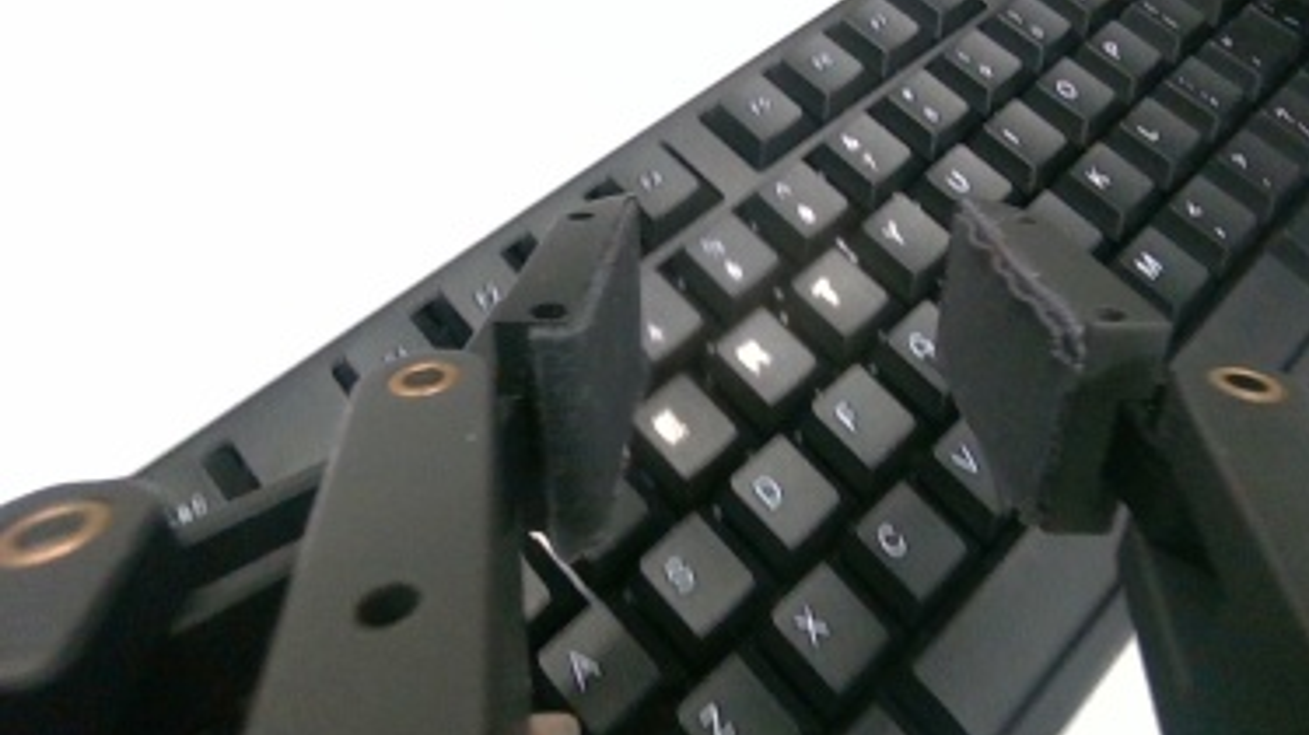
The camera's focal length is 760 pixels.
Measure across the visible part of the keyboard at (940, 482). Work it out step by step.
Actual size ≈ 12.8 cm
Opposite edges: (685, 106), (1082, 691)
Size in pixels = √((1082 − 685)² + (691 − 106)²) = 707 px
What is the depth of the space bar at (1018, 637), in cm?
11.2
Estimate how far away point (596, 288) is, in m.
0.089
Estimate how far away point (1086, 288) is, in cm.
8.3
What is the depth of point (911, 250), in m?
0.143
